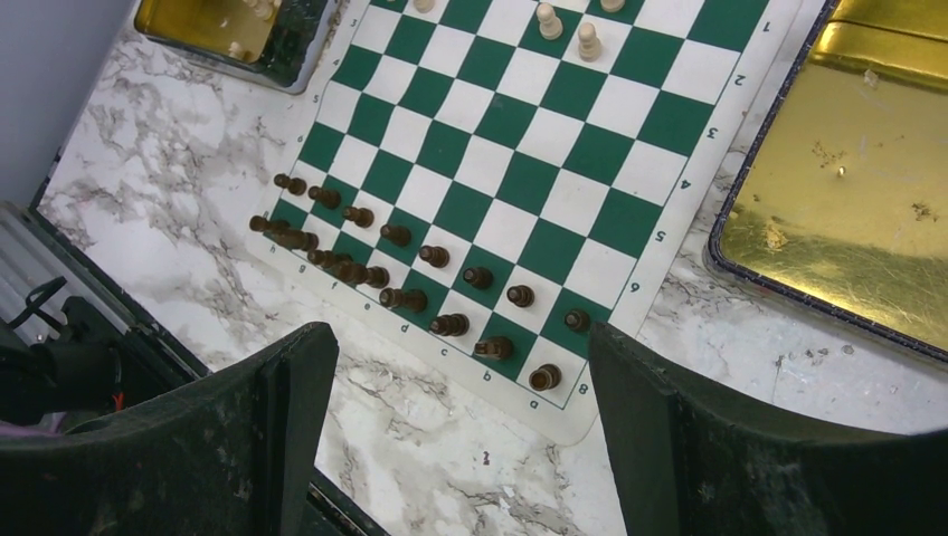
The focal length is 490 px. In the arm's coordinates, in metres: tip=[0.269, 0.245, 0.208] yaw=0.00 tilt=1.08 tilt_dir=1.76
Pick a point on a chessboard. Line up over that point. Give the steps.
Chessboard: at (485, 194)
Where the gripper would land: (568, 344)
Error right in the picture: about -0.055 m
Error up in the picture: about 0.110 m
Picture right, in the arm's axes = (cos(yaw), sin(yaw)) = (cos(0.00), sin(0.00)) = (1.000, 0.000)
Picture up, in the arm's axes = (-sin(yaw), cos(yaw)) = (0.000, 1.000)
Move = error right * picture right + error up * picture up = -0.055 * (1.000, 0.000) + 0.110 * (0.000, 1.000) = (-0.055, 0.110) m
Target = tip + move = (0.269, 0.245) + (-0.055, 0.110) = (0.214, 0.355) m
Length of the move = sqrt((-0.055)^2 + 0.110^2) = 0.123 m
Lined up before the move (within 0.02 m)? 0.123 >= 0.02, so no
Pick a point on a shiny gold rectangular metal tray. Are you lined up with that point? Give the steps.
Shiny gold rectangular metal tray: at (831, 231)
Where the gripper would land: (568, 344)
Error right in the picture: about 0.156 m
Error up in the picture: about 0.062 m
Picture right, in the arm's axes = (cos(yaw), sin(yaw)) = (cos(0.00), sin(0.00)) = (1.000, 0.000)
Picture up, in the arm's axes = (-sin(yaw), cos(yaw)) = (0.000, 1.000)
Move = error right * picture right + error up * picture up = 0.156 * (1.000, 0.000) + 0.062 * (0.000, 1.000) = (0.156, 0.062) m
Target = tip + move = (0.269, 0.245) + (0.156, 0.062) = (0.425, 0.307) m
Length of the move = sqrt(0.156^2 + 0.062^2) = 0.168 m
Lined up (within 0.02 m)? 0.168 >= 0.02, so no
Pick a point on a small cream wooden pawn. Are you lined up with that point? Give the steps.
Small cream wooden pawn: at (551, 25)
Where the gripper would land: (568, 344)
Error right in the picture: about 0.002 m
Error up in the picture: about 0.225 m
Picture right, in the arm's axes = (cos(yaw), sin(yaw)) = (cos(0.00), sin(0.00)) = (1.000, 0.000)
Picture up, in the arm's axes = (-sin(yaw), cos(yaw)) = (0.000, 1.000)
Move = error right * picture right + error up * picture up = 0.002 * (1.000, 0.000) + 0.225 * (0.000, 1.000) = (0.002, 0.225) m
Target = tip + move = (0.269, 0.245) + (0.002, 0.225) = (0.271, 0.470) m
Length of the move = sqrt(0.002^2 + 0.225^2) = 0.225 m
Lined up (within 0.02 m)? 0.225 >= 0.02, so no
